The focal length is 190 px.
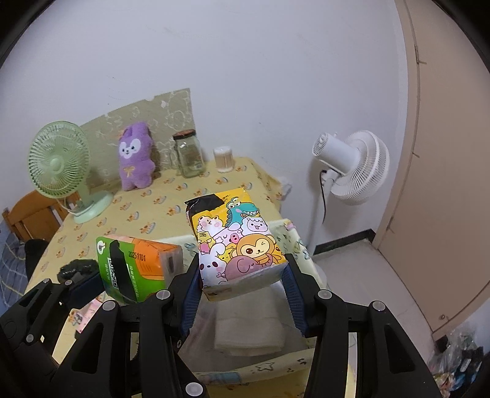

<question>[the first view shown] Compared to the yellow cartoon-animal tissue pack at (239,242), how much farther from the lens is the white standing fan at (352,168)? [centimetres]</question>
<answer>44.5 cm</answer>
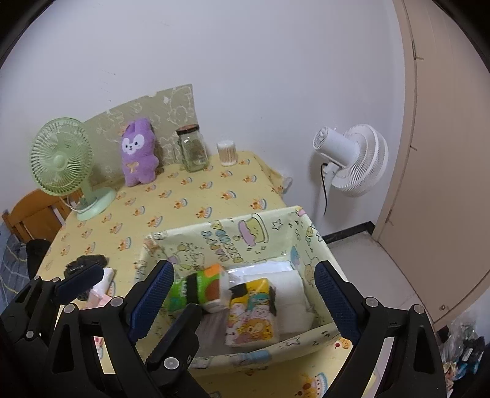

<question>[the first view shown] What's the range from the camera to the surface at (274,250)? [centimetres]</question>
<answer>10.5 cm</answer>
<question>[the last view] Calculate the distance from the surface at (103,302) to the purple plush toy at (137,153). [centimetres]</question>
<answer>45.3 cm</answer>
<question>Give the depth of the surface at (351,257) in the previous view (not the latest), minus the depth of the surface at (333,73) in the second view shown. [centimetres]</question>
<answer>54.1 cm</answer>
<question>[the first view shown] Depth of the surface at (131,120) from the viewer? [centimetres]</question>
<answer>52.0 cm</answer>
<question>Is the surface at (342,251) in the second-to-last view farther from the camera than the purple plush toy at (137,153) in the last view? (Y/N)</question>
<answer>Y</answer>
